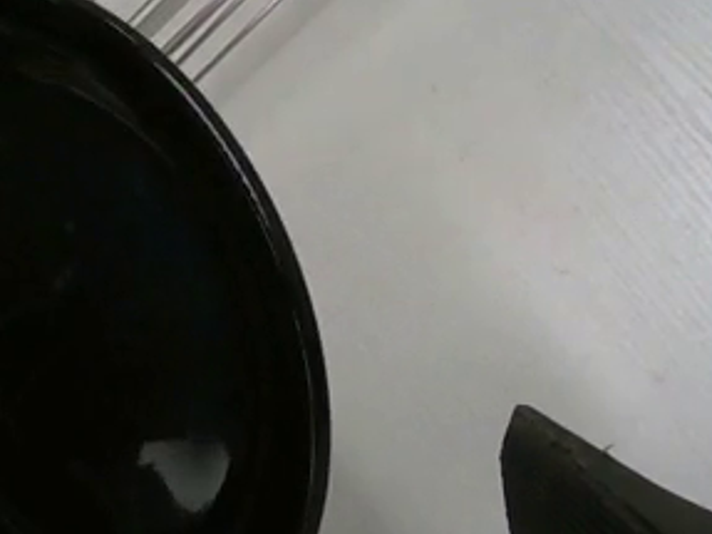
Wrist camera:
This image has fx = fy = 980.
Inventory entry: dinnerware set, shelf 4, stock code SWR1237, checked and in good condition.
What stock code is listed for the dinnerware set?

The stock code listed for the dinnerware set is SWR1237.

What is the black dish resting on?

It is resting on a whitish, pale surface.

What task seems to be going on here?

The gripper seems to be working at a table setting, perhaps handling dishes or cutlery, though the exact task isn't clear.

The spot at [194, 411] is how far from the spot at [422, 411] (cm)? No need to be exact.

30 cm

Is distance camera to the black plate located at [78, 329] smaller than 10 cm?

no

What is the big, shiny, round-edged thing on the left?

It looks like a glossy black plate or shallow dish.

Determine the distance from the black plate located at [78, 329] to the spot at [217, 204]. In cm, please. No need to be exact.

5 cm

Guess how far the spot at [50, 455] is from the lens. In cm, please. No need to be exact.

22 cm

